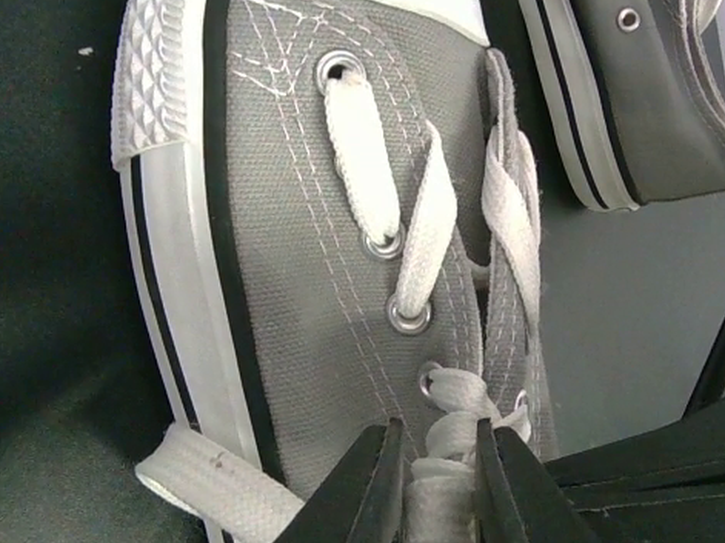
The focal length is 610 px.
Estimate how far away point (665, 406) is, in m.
0.367
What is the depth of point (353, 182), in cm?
11.4
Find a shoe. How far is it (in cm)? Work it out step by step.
Position in the image: (327, 213)
Edge pixels: (128, 234), (538, 209)
Span in the image = √((538 − 128)² + (234 − 209)²) = 411 px
Real span ≈ 8.2 cm
Depth = focal length × real span / span in the image = 610 × 8.2 / 411 = 12.2 cm
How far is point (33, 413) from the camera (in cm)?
10.3
